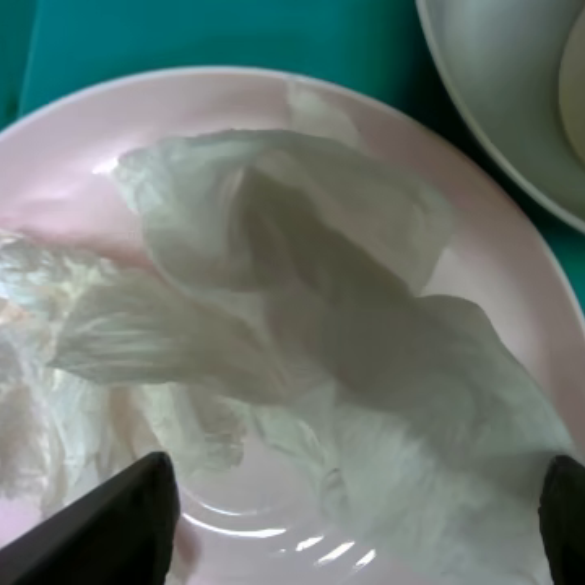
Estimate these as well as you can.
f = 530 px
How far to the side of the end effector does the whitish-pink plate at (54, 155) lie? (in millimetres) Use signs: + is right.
-75
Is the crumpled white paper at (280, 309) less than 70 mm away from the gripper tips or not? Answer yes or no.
Yes.
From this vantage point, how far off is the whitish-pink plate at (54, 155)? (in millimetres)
129
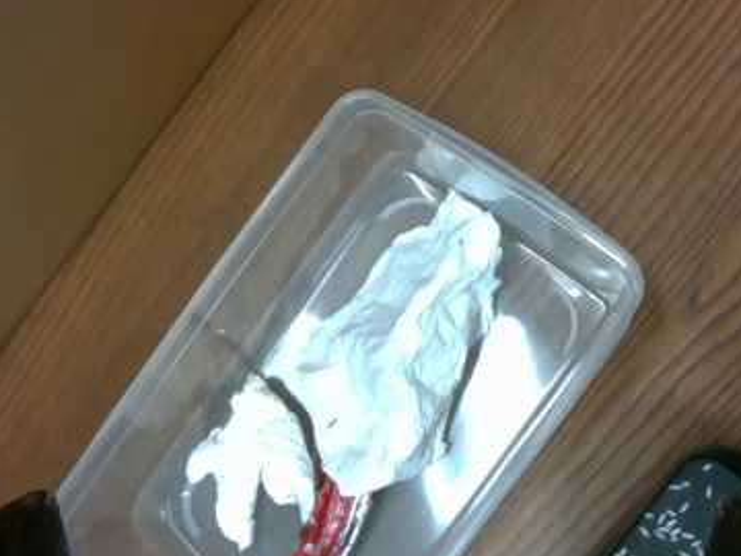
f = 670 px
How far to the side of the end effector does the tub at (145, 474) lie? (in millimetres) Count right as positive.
-162
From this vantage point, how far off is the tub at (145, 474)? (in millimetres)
446
